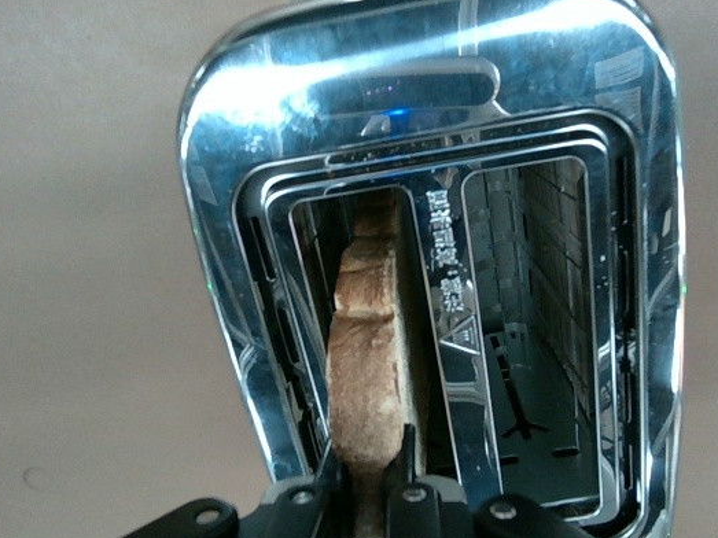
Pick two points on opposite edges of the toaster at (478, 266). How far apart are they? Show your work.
Real size ≈ 15.0 cm
Edge pixels: (206, 275), (683, 260)
Size in the image = √((683 - 206)² + (275 - 260)²) = 477 px
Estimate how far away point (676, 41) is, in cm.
31.3
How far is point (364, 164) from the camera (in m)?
0.152
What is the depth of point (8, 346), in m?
0.370
